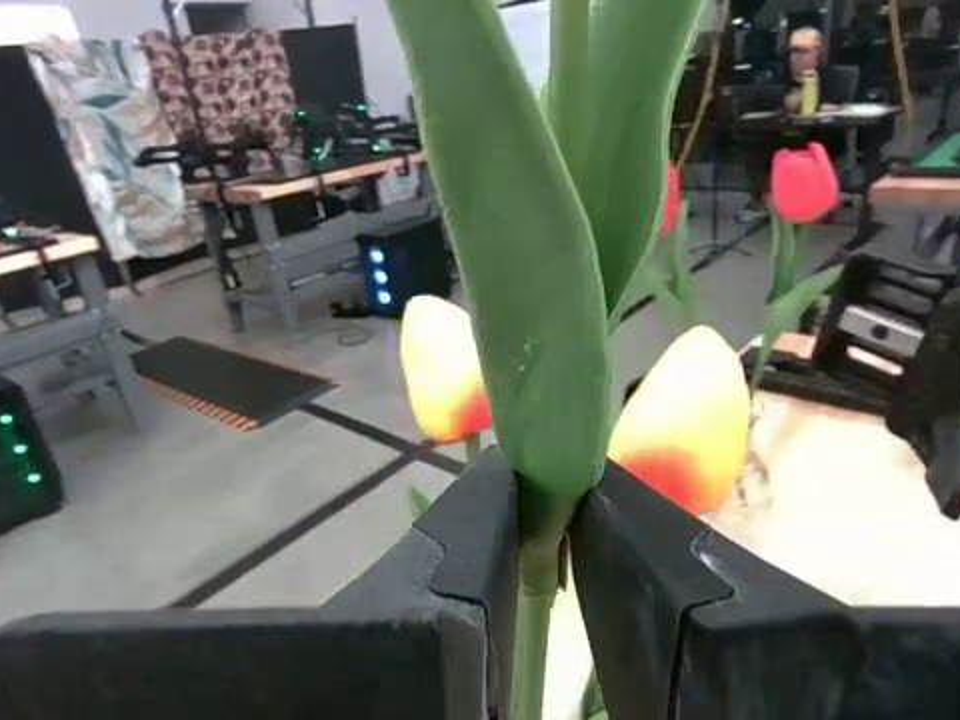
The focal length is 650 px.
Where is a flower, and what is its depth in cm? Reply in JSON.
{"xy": [803, 181], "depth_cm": 38.5}
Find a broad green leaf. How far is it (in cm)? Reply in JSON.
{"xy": [519, 229], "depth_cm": 7.8}
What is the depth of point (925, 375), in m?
0.228
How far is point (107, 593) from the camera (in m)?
1.856
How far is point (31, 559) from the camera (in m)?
2.038
